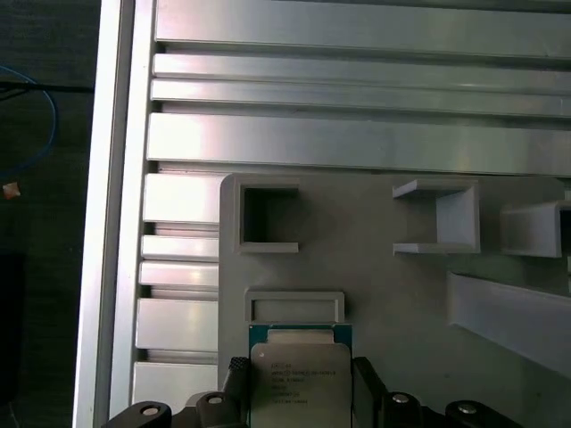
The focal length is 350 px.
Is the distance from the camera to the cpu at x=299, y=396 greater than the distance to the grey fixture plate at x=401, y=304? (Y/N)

N

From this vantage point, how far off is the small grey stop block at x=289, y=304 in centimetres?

20.4 centimeters

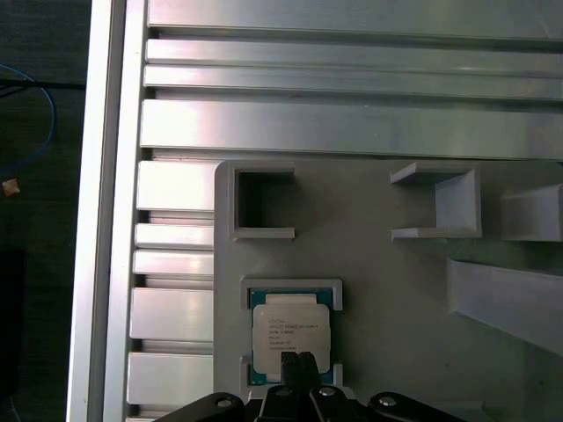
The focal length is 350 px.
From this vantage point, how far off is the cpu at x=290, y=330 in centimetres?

19.2 centimeters

